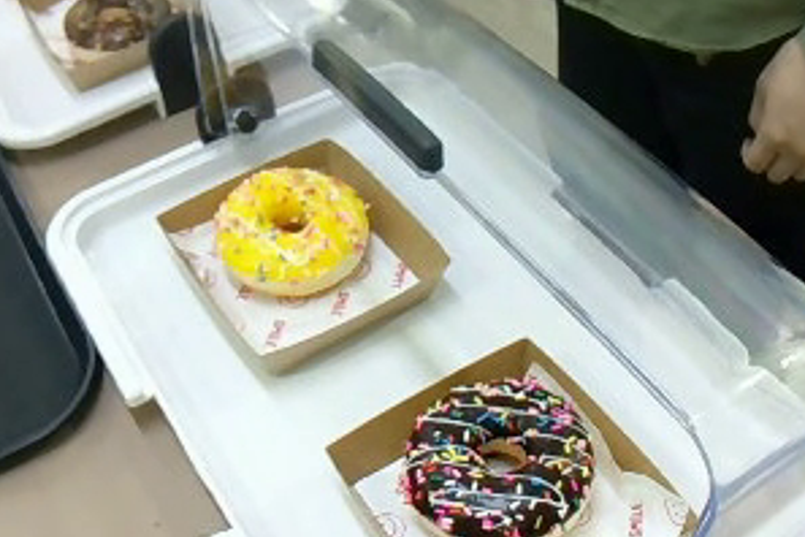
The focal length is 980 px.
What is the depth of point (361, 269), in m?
0.597
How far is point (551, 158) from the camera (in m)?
0.428
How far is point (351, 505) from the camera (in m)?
0.494
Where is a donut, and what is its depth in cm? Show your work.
Location: (510, 421)
Edge pixels: (405, 463), (592, 463)
Size in pixels = 592 - 405 = 187 px
Real size ≈ 9.1 cm
Distance = focal length × real size / size in pixels = 980 × 9.1 / 187 = 47.7 cm
